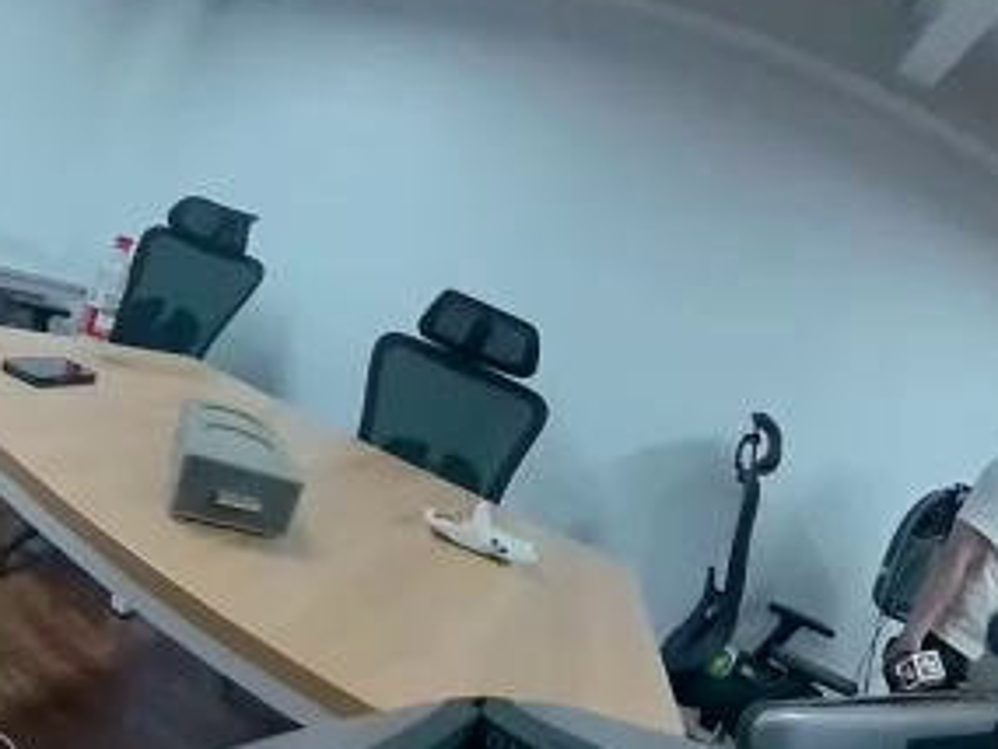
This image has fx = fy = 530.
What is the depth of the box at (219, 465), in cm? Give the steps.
Real span: about 12.2 cm
Edge pixels: (175, 456), (301, 483)
Apparent span = sqrt((301 - 175)^2 + (483 - 456)^2) = 129 px
Distance = focal length * real span / apparent span = 530 * 12.2 / 129 = 50.1 cm
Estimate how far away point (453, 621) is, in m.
0.512
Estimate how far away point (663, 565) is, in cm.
179.3
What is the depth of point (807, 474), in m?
1.678
